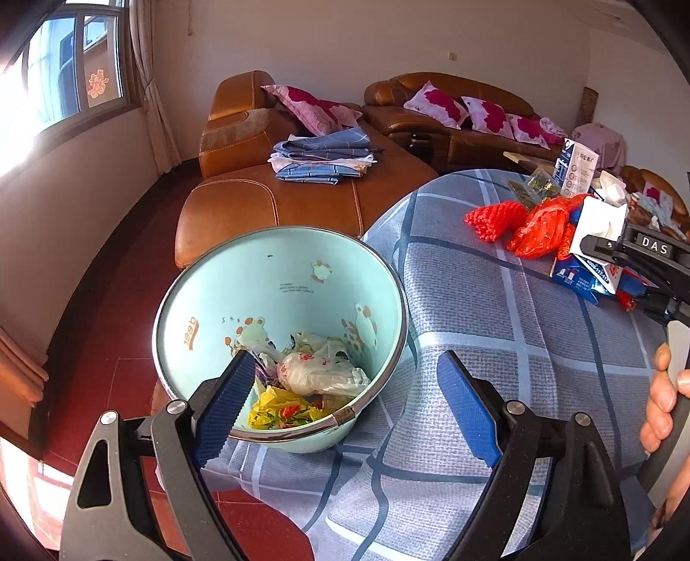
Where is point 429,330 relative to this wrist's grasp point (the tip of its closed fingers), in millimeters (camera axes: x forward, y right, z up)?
(47, 59, 2)

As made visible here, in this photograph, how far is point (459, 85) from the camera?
1841 millimetres

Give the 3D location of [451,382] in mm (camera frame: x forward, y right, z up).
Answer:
(98, 43, -40)

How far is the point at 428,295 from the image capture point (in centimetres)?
19.6

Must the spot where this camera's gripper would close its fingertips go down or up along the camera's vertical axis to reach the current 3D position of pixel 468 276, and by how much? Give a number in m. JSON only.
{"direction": "up", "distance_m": 0.040}

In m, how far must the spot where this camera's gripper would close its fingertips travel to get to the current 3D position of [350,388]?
0.144

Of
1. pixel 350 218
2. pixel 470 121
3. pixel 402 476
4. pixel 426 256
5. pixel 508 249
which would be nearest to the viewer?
pixel 402 476

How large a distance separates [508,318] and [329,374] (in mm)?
183

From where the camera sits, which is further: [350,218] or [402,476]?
[350,218]

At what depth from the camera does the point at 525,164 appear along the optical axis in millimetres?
1089

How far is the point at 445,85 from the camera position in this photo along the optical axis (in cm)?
182.7

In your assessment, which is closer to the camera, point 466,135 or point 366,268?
point 366,268

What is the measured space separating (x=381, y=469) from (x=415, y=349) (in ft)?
0.326

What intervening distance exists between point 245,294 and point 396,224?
7.74 inches

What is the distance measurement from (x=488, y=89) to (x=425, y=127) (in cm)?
131.3

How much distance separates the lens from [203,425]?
63 mm

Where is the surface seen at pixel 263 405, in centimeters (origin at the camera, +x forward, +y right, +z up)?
(28.1, -9.7, -14.4)

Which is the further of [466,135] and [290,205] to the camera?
[466,135]

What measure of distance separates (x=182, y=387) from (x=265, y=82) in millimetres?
1613

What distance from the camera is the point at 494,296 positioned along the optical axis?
19.5 centimetres

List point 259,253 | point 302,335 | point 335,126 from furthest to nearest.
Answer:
point 335,126 → point 302,335 → point 259,253

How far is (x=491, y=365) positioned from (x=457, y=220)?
176 mm

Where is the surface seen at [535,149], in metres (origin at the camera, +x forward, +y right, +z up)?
(1.700, 1.694, 1.200)

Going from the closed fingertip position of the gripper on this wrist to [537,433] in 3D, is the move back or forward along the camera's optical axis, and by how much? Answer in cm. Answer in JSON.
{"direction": "back", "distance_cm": 7.7}

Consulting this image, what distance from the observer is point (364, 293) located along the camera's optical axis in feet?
0.932

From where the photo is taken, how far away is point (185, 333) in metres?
0.226

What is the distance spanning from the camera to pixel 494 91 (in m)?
1.871
